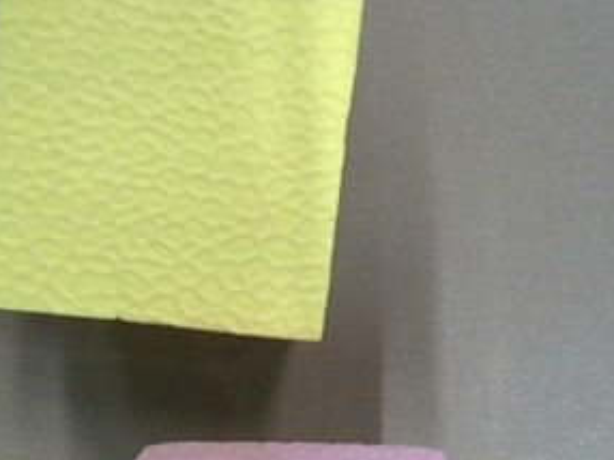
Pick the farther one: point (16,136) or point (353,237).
point (353,237)
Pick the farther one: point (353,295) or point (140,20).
point (353,295)
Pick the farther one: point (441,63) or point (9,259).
point (441,63)
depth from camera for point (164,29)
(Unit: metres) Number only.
0.144
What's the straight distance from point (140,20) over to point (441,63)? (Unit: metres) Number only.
0.082
